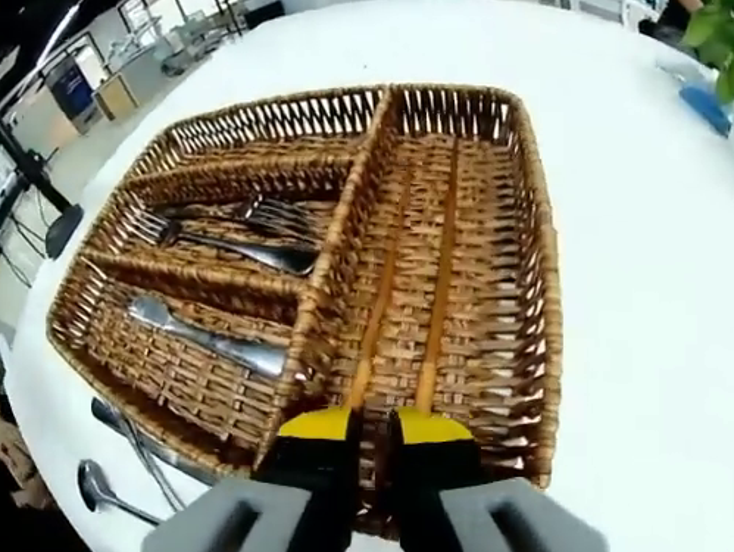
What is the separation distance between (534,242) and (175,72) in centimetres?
557.4

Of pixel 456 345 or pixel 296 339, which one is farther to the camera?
pixel 456 345

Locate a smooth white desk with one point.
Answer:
(646, 168)

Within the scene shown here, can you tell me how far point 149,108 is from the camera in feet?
9.447

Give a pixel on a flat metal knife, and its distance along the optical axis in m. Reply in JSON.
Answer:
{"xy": [197, 334], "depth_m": 0.176}

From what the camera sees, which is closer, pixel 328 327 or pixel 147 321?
pixel 328 327

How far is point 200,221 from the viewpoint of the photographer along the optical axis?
0.229m

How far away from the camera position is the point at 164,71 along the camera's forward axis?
10.749ft

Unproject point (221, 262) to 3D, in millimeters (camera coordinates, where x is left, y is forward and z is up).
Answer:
(104, 206, 10)

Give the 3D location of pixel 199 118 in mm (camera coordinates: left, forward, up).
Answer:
(169, 252, 159)

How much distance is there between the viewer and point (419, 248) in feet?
0.589

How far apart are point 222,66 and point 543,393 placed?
2.395 ft

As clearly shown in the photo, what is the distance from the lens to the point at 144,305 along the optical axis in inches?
7.81

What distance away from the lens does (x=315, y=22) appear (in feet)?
1.799

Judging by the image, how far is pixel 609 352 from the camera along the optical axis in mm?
131

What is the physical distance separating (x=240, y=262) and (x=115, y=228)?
169 mm

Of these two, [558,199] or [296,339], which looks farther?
[558,199]

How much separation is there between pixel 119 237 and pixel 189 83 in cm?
48.5

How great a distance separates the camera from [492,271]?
0.165 metres
